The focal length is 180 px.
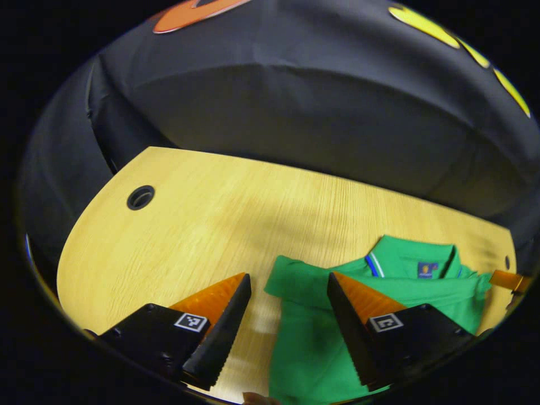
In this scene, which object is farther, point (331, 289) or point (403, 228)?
point (403, 228)

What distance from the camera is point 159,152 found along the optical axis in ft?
1.278

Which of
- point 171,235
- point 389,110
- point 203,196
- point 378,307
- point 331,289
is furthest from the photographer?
point 203,196

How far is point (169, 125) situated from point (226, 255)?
0.307 m

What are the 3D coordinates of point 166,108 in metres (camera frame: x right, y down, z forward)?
(-0.206, -0.201, 0.259)

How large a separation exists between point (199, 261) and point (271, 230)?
0.111 metres

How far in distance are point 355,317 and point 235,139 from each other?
11.76 inches

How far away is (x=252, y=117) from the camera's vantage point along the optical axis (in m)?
0.232

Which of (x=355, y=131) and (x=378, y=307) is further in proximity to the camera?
(x=355, y=131)

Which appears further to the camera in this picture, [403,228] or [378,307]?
[403,228]

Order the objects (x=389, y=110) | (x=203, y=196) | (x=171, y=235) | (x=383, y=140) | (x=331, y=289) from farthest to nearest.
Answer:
(x=203, y=196), (x=171, y=235), (x=383, y=140), (x=389, y=110), (x=331, y=289)

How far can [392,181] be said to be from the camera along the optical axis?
0.225 metres

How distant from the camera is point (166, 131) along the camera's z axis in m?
0.315

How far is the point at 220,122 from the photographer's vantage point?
0.255m

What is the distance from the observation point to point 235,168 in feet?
1.081

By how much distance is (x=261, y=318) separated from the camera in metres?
0.166

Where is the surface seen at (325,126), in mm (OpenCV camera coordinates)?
(68, -112, 205)

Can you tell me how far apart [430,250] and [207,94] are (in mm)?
437

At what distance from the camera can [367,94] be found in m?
0.152

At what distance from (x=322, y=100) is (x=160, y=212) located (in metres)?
0.306

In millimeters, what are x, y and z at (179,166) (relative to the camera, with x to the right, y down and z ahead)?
(-196, -86, 343)

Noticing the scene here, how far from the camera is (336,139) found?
214 millimetres

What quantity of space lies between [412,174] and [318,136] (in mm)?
153
